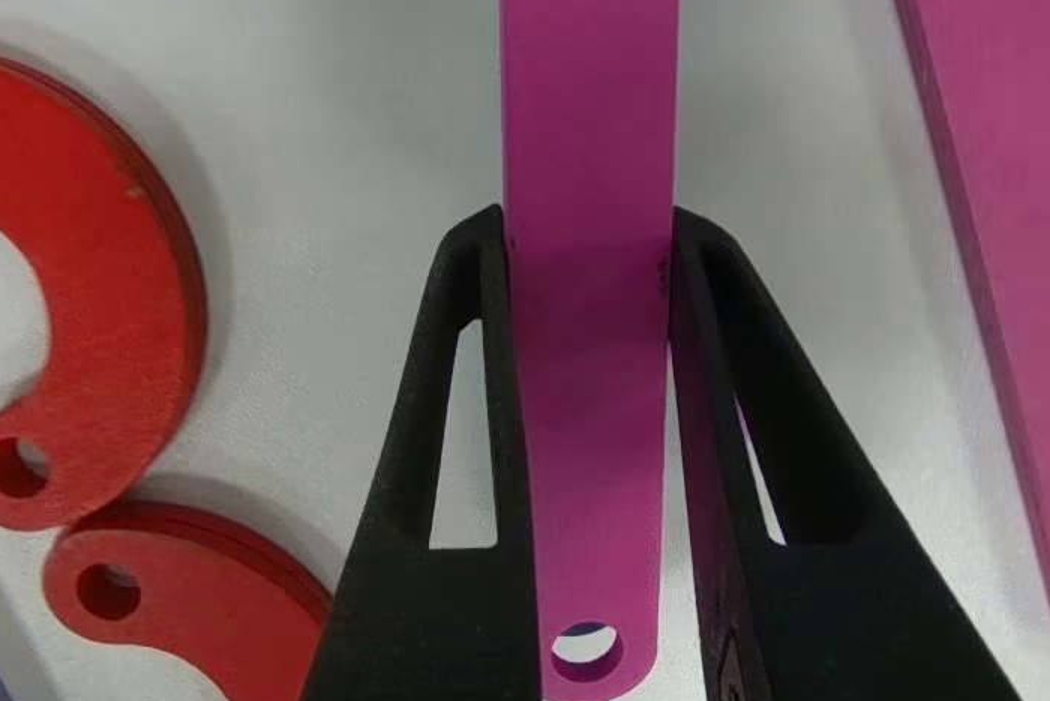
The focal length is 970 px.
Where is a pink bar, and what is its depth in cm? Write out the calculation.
Pixel: (588, 197)
Edge pixels: (504, 227), (672, 227)
Size in the image = 672 - 504 = 168 px
Real size ≈ 2.0 cm
Depth = focal length × real size / size in the image = 970 × 2.0 / 168 = 11.5 cm
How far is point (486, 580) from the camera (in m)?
0.077
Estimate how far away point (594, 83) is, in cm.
10.8
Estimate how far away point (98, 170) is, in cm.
12.8
